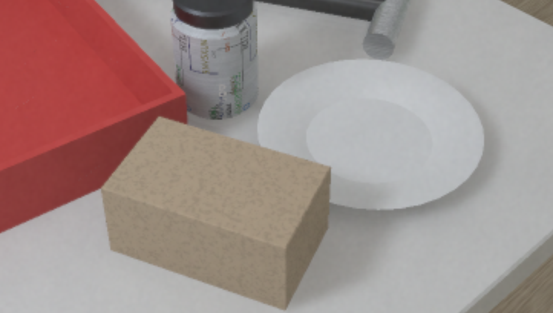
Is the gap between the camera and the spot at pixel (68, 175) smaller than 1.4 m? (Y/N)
Y
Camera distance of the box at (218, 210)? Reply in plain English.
The camera's distance to the box at (218, 210) comes out to 0.582 m.
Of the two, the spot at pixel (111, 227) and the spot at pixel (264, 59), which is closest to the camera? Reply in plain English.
In the depth comparison of the spot at pixel (111, 227) and the spot at pixel (264, 59), the closer one is the spot at pixel (111, 227).
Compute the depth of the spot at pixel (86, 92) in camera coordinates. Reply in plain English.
In camera coordinates, the spot at pixel (86, 92) has a depth of 0.754 m.
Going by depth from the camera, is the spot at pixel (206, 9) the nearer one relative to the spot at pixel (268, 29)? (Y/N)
Y
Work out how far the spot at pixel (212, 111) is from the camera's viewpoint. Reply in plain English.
The range from the camera to the spot at pixel (212, 111) is 0.721 m.
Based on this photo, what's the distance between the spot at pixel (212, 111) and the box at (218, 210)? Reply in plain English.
The box at (218, 210) lies at a distance from the spot at pixel (212, 111) of about 0.154 m.
